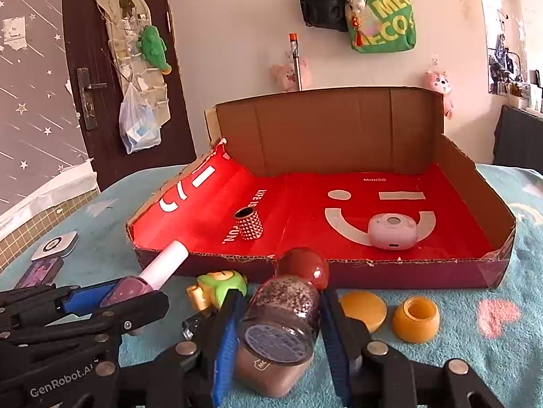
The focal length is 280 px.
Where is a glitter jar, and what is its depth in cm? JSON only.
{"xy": [284, 319], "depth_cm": 9.4}
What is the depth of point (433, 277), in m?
0.193
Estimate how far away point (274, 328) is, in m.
0.092
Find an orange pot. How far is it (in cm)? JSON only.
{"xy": [417, 318], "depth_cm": 17.5}
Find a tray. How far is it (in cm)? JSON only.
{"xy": [500, 211], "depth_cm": 17.6}
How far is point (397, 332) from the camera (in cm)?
17.8
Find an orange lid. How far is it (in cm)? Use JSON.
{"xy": [365, 310], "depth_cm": 18.6}
